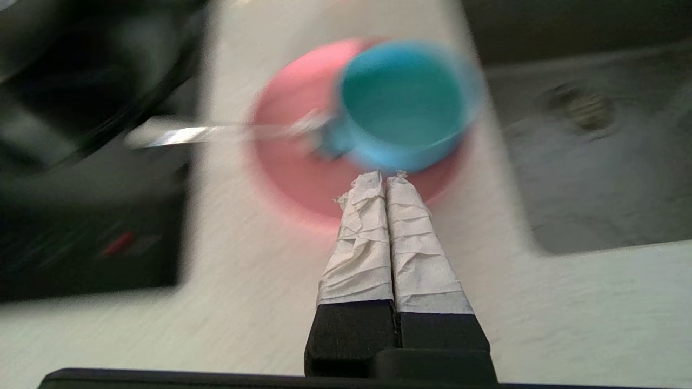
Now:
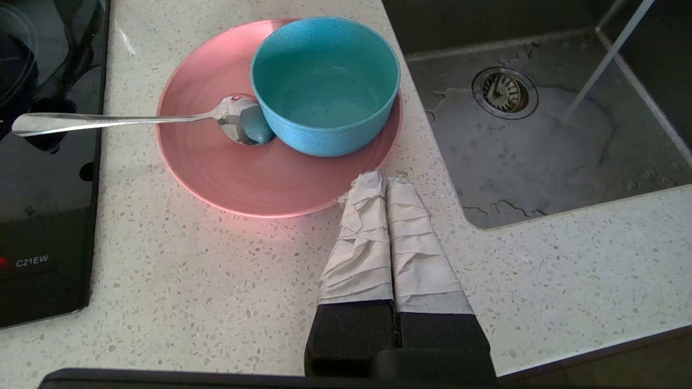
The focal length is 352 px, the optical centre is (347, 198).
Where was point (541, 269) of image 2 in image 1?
[608, 303]
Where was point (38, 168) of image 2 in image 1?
[151, 165]
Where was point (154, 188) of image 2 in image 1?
[241, 190]
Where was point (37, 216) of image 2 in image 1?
[148, 206]
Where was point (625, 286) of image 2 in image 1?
out of view
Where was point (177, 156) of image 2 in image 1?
[263, 163]
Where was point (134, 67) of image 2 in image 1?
[230, 80]
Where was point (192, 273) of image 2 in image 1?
[269, 268]
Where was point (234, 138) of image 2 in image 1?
[313, 149]
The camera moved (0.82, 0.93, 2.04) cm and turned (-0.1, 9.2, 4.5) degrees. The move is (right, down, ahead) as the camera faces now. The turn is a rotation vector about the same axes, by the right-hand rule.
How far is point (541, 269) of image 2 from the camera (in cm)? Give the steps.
Same point in image 1: (608, 303)
Lens distortion: small
With the camera's turn undone = (608, 303) rotated by (0.1, -9.2, -4.5) degrees = (535, 275)
Shift in x = 535 - 541 = -6 px, too small to triangulate
Depth by eye ≈ 25.6 cm
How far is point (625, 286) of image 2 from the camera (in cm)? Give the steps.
Same point in image 1: out of view, so can't triangulate
Depth by eye ≈ 25.1 cm
